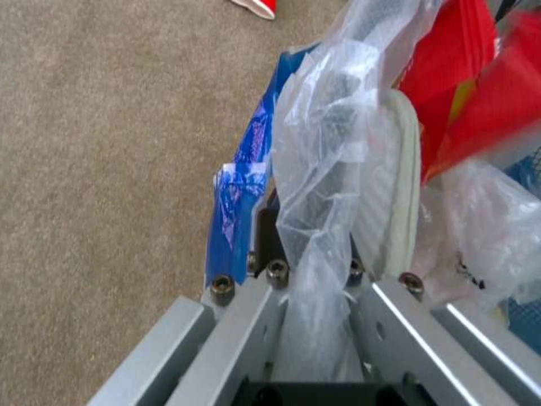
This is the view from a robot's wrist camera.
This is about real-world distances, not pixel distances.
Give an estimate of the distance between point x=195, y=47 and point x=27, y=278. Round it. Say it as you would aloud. thirty-five centimetres
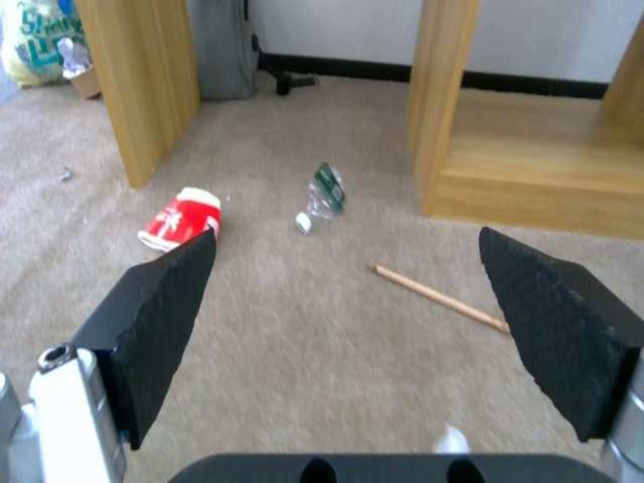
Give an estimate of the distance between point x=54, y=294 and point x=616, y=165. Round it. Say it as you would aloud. one hundred fifteen centimetres
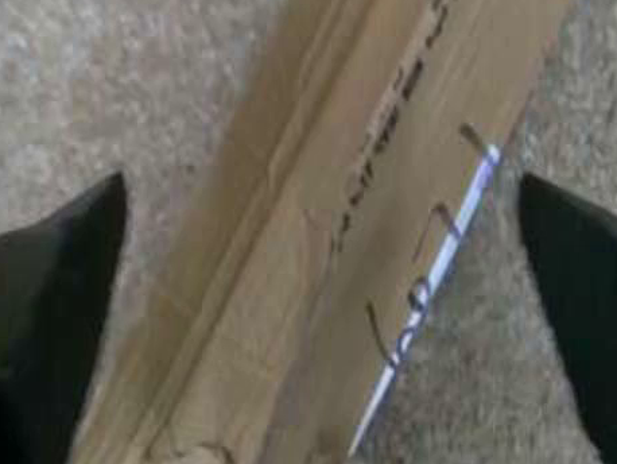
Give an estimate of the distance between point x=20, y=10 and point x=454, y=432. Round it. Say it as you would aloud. fifteen centimetres
